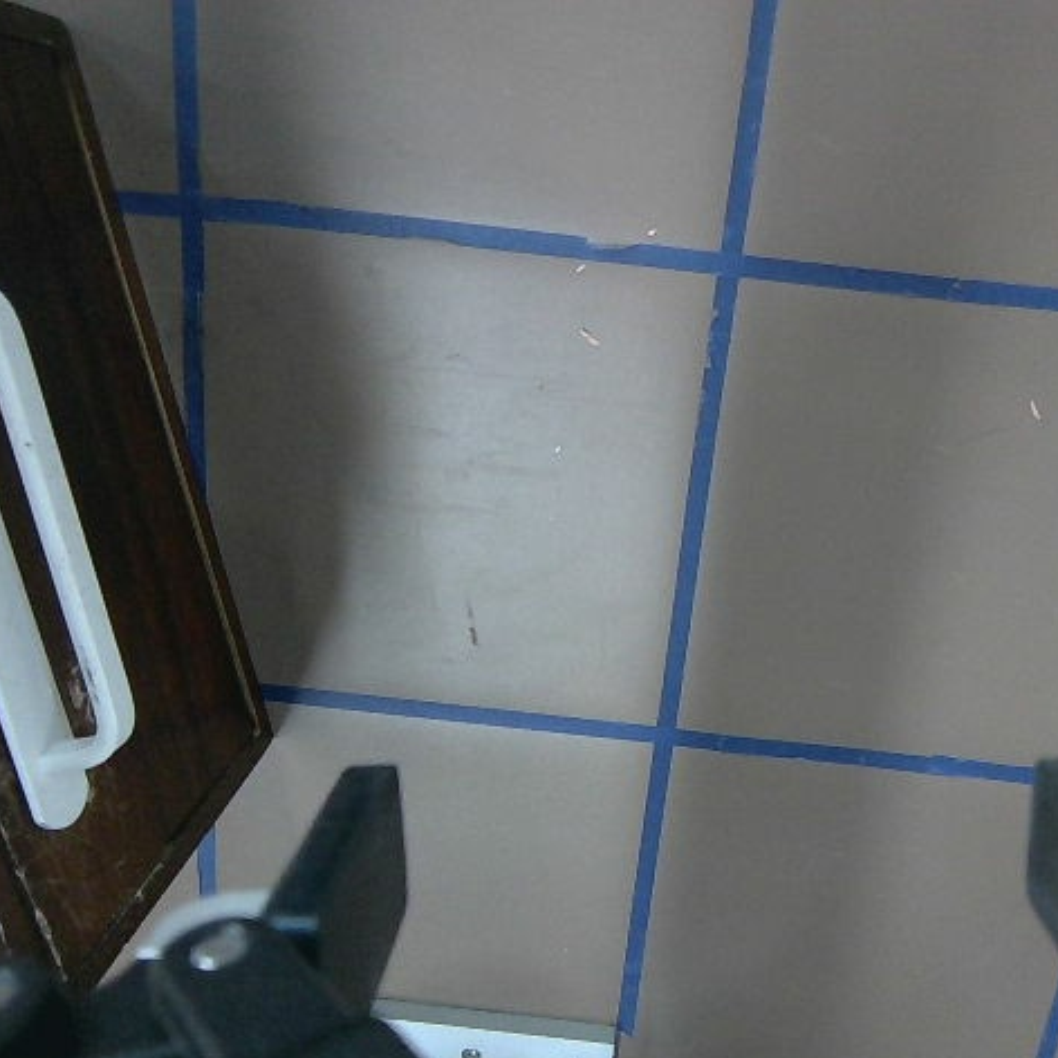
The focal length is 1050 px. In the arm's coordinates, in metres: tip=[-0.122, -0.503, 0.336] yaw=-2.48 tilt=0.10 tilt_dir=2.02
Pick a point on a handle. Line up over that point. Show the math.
Handle: at (50, 758)
Where the gripper would land: (694, 396)
Gap right in the picture ≈ -0.217 m
Gap up in the picture ≈ -0.088 m
Picture right, in the arm's axes = (cos(yaw), sin(yaw)) = (cos(-2.48), sin(-2.48)) = (-0.789, -0.614)
Picture up, in the arm's axes = (-sin(yaw), cos(yaw)) = (0.614, -0.789)
Move = gap right × picture right + gap up × picture up = -0.217 × (-0.789, -0.614) + (-0.088) × (0.614, -0.789) = (0.117, 0.203) m
Goal = tip + move = (-0.122, -0.503) + (0.117, 0.203) = (-0.005, -0.300) m
Distance to move = √(0.117² + 0.203²) = 0.234 m
Lined up before moving (within 0.02 m)? 0.234 ≥ 0.02, so no
